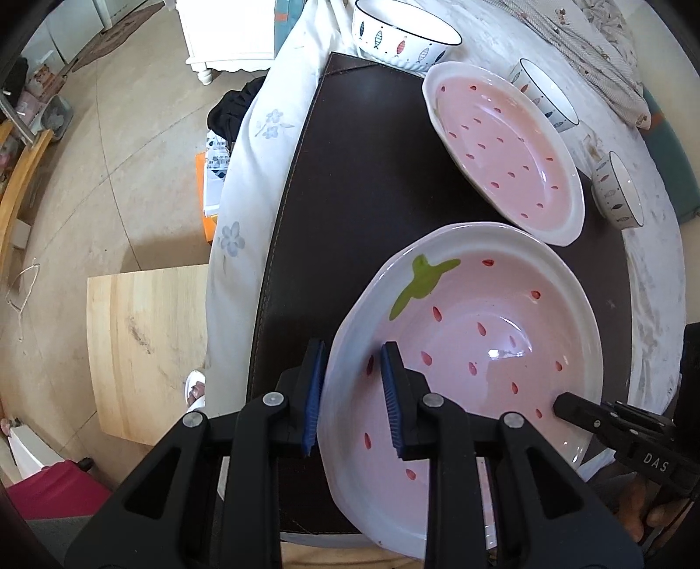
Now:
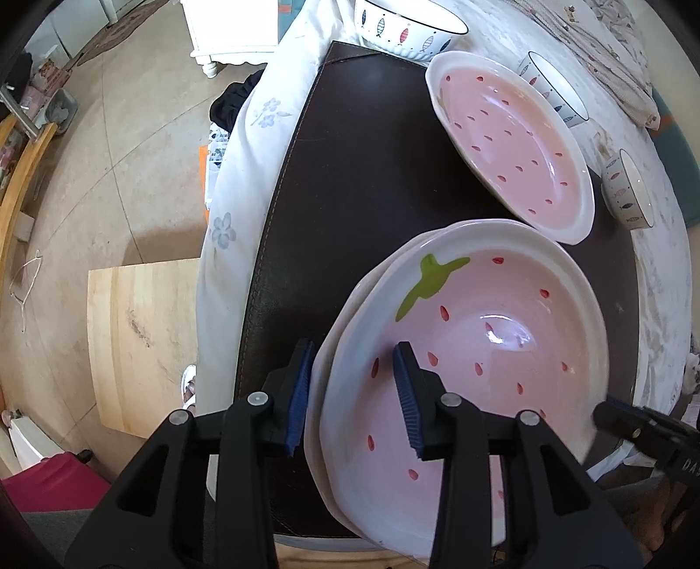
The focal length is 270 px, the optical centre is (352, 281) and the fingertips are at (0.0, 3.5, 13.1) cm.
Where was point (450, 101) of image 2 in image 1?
[445, 111]
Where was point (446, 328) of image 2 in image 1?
[440, 328]
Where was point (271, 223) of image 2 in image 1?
[279, 232]
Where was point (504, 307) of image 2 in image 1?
[496, 307]
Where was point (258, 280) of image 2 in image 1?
[268, 285]
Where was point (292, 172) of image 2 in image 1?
[297, 182]
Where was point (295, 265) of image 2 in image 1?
[302, 271]
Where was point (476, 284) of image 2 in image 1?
[467, 285]
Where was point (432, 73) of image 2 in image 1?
[428, 84]
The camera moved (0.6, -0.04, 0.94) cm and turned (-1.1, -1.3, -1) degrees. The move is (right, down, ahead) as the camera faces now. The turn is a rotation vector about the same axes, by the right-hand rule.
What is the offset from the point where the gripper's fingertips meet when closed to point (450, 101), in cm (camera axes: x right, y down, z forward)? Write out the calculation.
In image 1: (445, 111)
Lens distortion: too large to triangulate
Depth ≈ 17.4 cm
Right of the camera ≈ 8.0 cm
Down from the camera ≈ -14.7 cm
From the fingertips = (right, down, depth) - fingertips = (8.0, -14.7, 17.4) - (0.0, 3.5, 13.1) = (8.0, -18.2, 4.3) cm
Between the fingers? no
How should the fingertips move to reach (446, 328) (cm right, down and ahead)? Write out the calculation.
In image 1: (440, 328)
Lens distortion: small
Without the rotation = (440, 328) rotated by (1.1, 1.3, 1) degrees = (446, 325)
Shift in y = 325 - 328 = -3 px, too small to triangulate
Depth ≈ 13.6 cm
Right of the camera ≈ 5.0 cm
Down from the camera ≈ 2.5 cm
From the fingertips = (right, down, depth) - fingertips = (5.0, 2.5, 13.6) - (0.0, 3.5, 13.1) = (5.0, -1.0, 0.5) cm
Between the fingers? no
